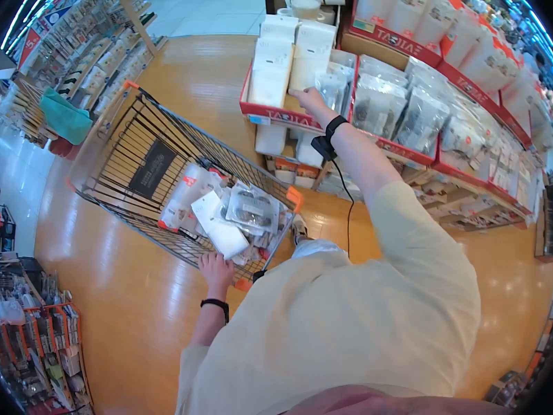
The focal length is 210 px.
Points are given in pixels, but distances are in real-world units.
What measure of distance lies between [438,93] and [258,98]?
73.4 centimetres

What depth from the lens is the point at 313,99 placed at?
0.493 metres

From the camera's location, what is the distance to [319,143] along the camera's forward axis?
1.637 feet

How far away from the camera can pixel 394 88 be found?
589 millimetres

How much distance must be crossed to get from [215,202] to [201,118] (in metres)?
0.830

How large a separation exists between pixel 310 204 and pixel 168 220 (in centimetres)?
98.4

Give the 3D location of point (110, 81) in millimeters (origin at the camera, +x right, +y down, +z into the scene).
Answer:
(-1837, -1379, 1488)

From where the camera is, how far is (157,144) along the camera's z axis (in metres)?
0.837

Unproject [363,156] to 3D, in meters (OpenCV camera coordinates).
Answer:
(0.172, -0.098, 0.385)

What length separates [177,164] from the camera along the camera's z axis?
100.8 cm

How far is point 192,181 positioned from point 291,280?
0.754 m

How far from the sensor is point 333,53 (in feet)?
2.145

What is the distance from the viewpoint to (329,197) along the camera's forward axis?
1533 millimetres

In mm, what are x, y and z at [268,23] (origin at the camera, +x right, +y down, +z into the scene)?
(-23, -681, 572)

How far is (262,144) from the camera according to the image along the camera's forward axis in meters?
1.025

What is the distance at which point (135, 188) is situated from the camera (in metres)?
0.825

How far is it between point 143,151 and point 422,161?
1.187 meters
